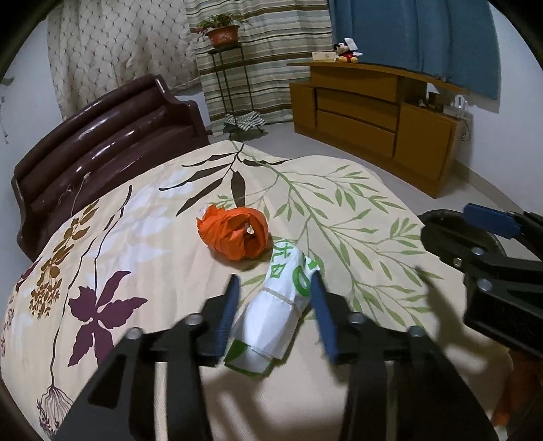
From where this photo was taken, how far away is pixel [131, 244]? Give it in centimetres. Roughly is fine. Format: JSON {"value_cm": 19}
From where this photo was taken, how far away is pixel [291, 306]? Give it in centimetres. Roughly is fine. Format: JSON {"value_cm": 11}
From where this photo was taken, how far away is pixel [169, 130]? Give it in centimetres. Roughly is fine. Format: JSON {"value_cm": 152}
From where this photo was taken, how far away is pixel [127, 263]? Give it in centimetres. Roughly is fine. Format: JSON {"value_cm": 17}
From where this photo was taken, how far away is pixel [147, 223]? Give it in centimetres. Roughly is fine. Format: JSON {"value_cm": 21}
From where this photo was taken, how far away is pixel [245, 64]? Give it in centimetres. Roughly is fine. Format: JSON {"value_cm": 151}
